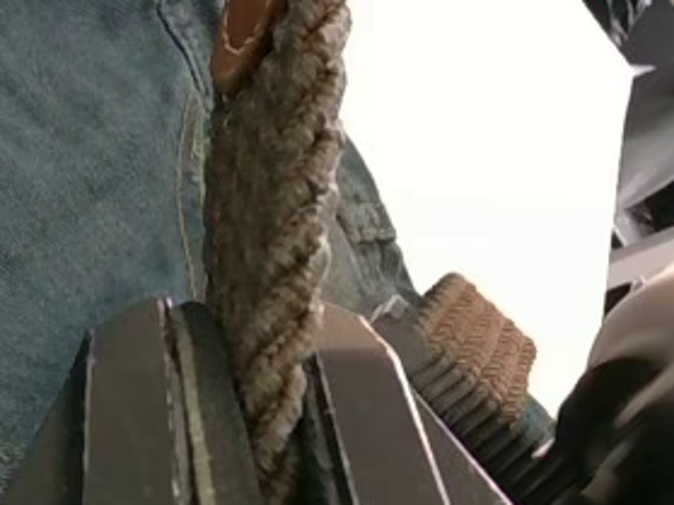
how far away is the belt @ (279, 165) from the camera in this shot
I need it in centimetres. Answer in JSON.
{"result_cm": 7.4}
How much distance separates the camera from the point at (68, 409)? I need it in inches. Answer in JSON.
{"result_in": 2.7}
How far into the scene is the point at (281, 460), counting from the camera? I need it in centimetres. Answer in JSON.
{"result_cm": 6.9}
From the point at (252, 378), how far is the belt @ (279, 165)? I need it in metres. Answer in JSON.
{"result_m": 0.017}
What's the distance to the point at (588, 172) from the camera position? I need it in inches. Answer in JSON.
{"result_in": 22.6}
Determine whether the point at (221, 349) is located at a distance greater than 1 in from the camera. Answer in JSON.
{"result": true}
